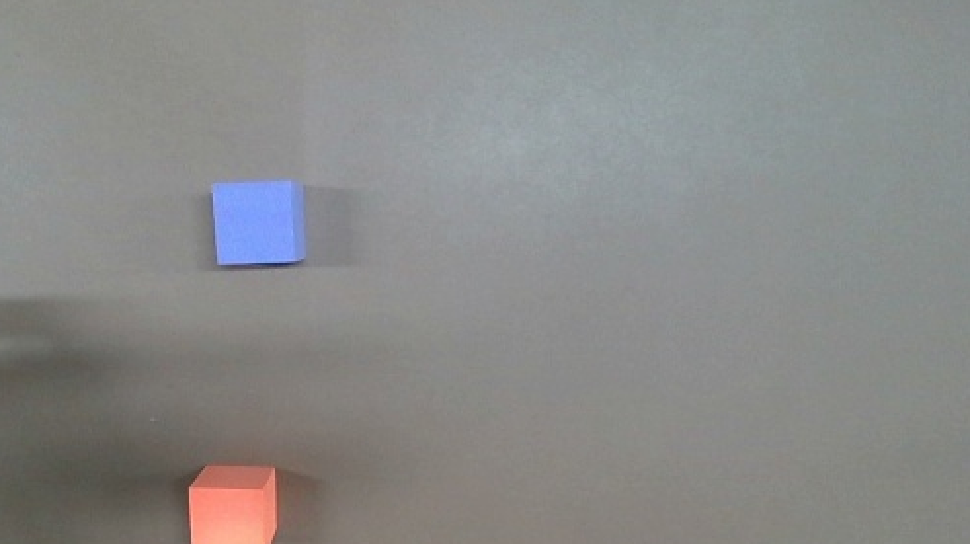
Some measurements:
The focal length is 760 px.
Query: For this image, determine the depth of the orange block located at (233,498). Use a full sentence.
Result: The depth at the orange block located at (233,498) is 62 centimetres.
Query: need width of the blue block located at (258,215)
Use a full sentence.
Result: Measured across, the blue block located at (258,215) comes to 7 centimetres.
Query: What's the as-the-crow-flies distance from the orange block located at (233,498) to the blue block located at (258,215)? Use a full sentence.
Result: As the crow flies, the orange block located at (233,498) to the blue block located at (258,215) is 23 centimetres.
